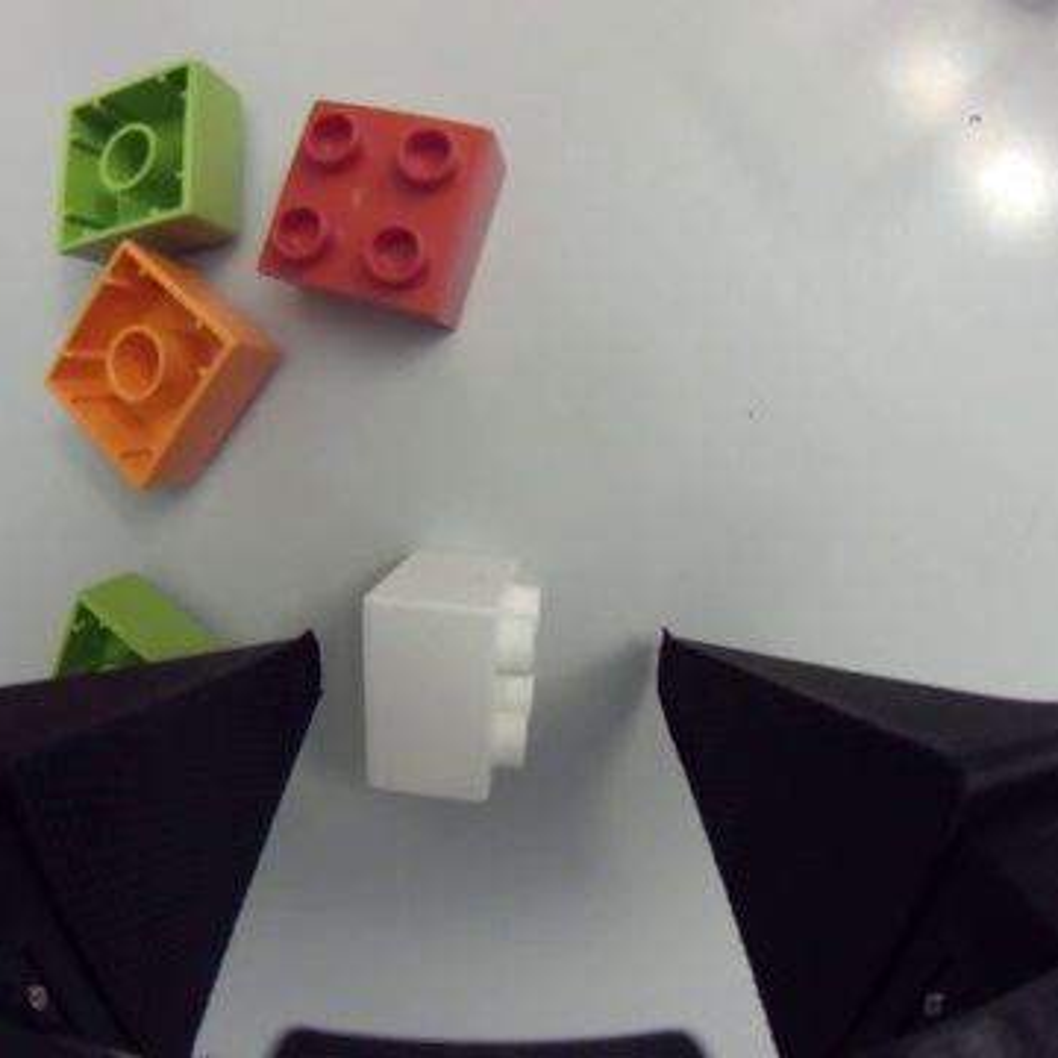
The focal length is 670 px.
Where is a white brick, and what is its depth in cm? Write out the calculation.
Location: (451, 677)
Endpoints: (363, 669), (533, 682)
Span in pixels = sqrt((533 - 363)^2 + (682 - 669)^2) = 170 px
Real span ≈ 2.5 cm
Distance from the camera = focal length * real span / span in pixels = 670 * 2.5 / 170 = 9.9 cm
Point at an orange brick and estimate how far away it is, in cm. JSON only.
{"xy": [157, 360], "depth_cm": 10.9}
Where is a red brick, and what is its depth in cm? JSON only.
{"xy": [383, 216], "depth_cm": 9.5}
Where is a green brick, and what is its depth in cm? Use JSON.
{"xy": [151, 157], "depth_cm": 9.7}
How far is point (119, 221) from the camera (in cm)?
11.2
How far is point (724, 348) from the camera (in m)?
0.110
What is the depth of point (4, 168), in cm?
12.5
